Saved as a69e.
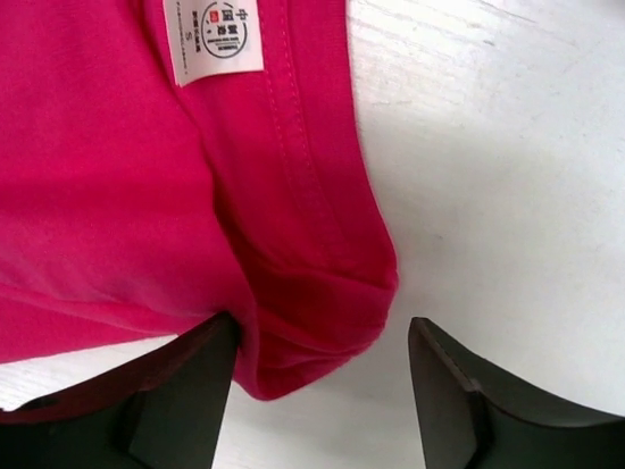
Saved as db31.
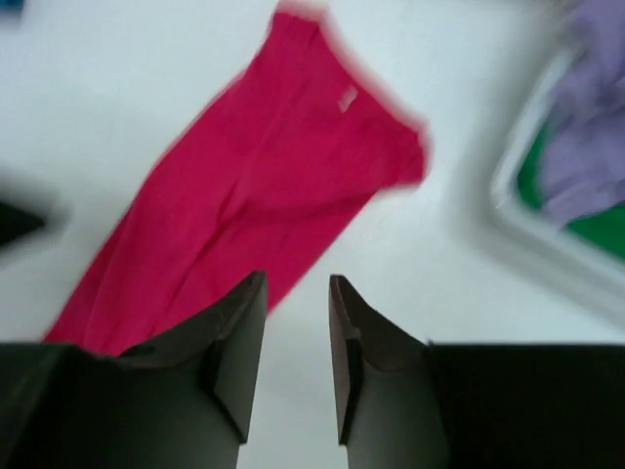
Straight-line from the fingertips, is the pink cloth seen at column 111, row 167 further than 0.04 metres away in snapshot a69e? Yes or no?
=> Yes
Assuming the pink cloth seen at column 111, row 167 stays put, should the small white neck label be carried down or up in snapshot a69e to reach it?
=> down
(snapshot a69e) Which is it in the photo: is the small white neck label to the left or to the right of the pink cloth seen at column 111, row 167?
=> right
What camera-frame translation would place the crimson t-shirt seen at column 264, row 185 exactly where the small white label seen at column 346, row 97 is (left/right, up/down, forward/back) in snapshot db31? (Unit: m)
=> 0.093 to the right, then 0.099 up, then 0.004 back
